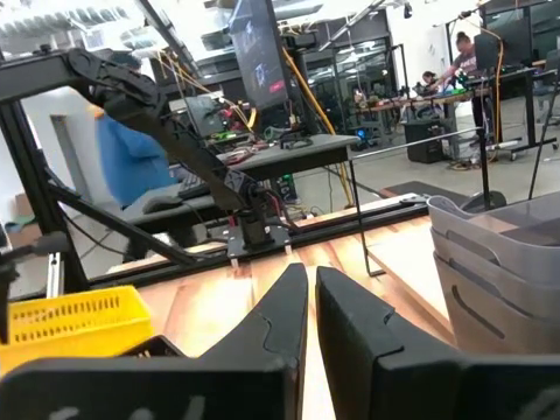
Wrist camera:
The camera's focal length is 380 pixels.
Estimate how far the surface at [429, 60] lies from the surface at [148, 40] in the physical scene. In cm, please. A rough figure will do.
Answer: About 313 centimetres apart.
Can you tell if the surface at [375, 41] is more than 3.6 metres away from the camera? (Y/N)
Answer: Y
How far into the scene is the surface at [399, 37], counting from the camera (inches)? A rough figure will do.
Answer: Depth: 176 inches.
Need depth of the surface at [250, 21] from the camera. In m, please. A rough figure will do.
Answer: About 1.22 metres.
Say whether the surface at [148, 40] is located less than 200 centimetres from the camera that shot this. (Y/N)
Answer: N
